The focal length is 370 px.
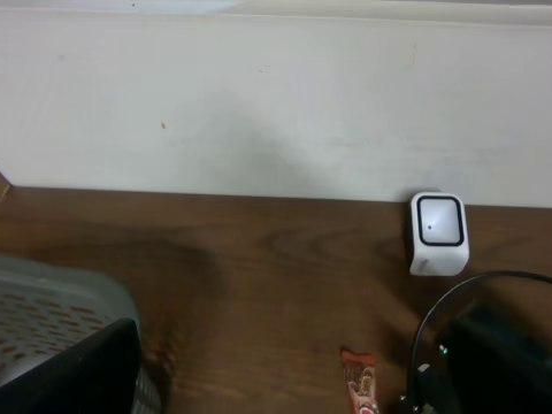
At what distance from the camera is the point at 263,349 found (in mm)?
561

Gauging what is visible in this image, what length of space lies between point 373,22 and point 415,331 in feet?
1.458

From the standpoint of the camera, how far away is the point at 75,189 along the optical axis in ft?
2.489

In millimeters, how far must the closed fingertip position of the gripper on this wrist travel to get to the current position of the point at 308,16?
431

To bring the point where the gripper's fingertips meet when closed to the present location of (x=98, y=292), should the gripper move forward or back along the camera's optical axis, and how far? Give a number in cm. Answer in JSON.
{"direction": "forward", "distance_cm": 22.4}

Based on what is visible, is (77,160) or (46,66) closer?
(46,66)

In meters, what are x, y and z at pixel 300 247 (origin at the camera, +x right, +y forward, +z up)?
(0.044, 0.663, -0.072)

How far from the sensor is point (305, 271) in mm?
635

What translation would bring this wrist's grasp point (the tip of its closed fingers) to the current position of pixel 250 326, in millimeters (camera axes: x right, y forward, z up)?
(-43, 487, -151)

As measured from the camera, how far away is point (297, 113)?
563 millimetres

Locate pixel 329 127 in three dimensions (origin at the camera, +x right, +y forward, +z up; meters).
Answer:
(0.084, 0.579, 0.124)

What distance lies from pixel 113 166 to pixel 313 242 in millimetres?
390

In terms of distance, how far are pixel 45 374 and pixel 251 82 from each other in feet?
1.637

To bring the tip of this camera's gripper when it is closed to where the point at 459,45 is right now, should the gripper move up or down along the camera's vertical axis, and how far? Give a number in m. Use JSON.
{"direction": "up", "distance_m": 0.235}

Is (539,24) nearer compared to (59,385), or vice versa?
(59,385)

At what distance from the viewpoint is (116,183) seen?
2.407 ft

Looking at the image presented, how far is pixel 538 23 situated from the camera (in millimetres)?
420

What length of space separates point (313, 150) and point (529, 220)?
1.445 ft

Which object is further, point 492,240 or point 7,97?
point 492,240

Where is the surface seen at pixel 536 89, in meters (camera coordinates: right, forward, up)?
(0.357, 0.493, 0.161)

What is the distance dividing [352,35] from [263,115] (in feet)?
0.580

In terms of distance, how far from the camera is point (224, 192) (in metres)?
0.732

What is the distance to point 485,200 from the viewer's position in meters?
0.698

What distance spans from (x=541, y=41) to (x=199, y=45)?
425mm

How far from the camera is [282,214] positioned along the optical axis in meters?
0.707

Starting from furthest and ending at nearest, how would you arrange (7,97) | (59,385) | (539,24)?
(7,97)
(539,24)
(59,385)

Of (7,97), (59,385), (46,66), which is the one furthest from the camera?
(7,97)
